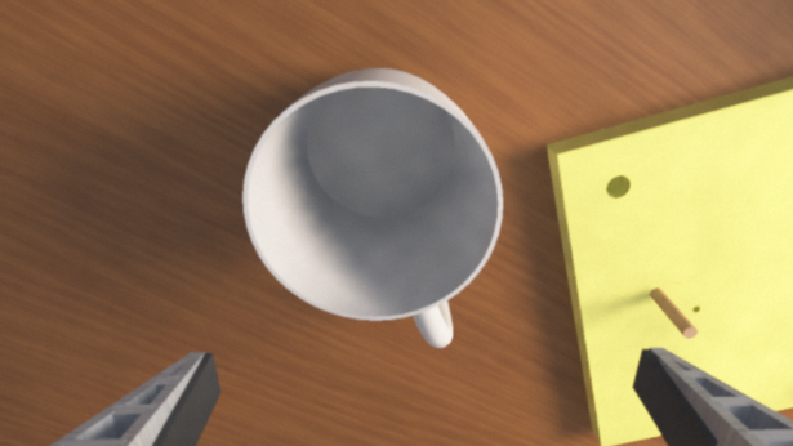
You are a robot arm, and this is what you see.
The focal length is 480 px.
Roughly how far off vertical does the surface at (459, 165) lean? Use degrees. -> 9
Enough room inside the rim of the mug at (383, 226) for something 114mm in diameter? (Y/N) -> N
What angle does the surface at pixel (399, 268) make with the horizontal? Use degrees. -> 86
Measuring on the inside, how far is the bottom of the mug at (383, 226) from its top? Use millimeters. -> 68
